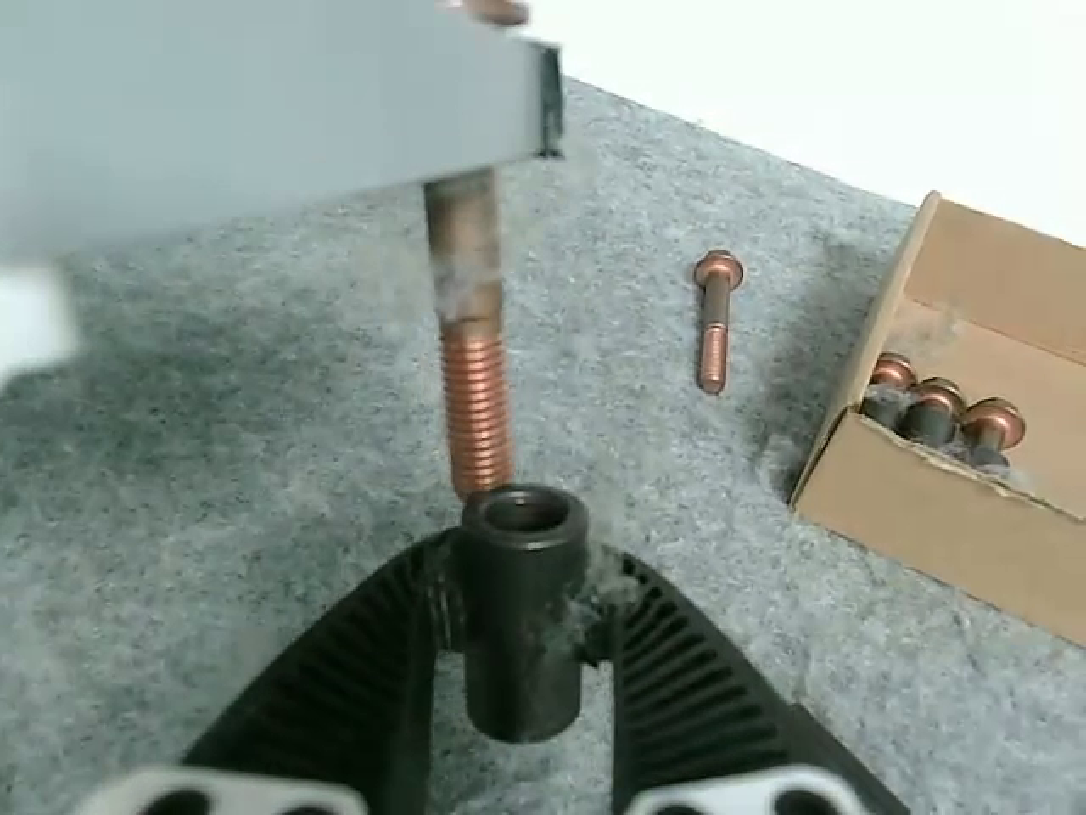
What would you say the width of the dark matte cylindrical metal sleeve at [521, 542] is? I need it in inches. Format: JSON -> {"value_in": 0.6}
Okay, and how long is the dark matte cylindrical metal sleeve at [521, 542]? I need it in inches. Format: JSON -> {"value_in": 1.5}
Tell me how far it is between the copper bolt at [718, 272] and the cardboard box at [981, 297]. I need it in inches. Format: JSON -> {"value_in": 4.5}
Need the farther of the dark matte cylindrical metal sleeve at [521, 542] and the cardboard box from the camera. Format: JSON -> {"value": "cardboard box"}
